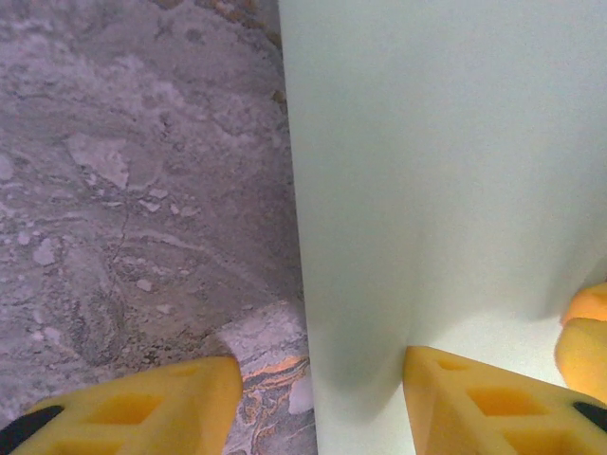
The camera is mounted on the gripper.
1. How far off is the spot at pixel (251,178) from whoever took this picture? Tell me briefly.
About 2.8 inches from the camera.
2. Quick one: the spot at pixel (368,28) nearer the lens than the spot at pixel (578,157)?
yes
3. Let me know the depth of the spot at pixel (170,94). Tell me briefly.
Roughly 2.5 inches from the viewpoint.
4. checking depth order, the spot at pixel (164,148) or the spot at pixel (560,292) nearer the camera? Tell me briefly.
The spot at pixel (164,148), I think.
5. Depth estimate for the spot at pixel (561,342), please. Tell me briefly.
Roughly 3.9 inches from the viewpoint.
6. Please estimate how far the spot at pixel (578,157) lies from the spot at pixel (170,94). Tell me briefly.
That's roughly 3.6 inches.
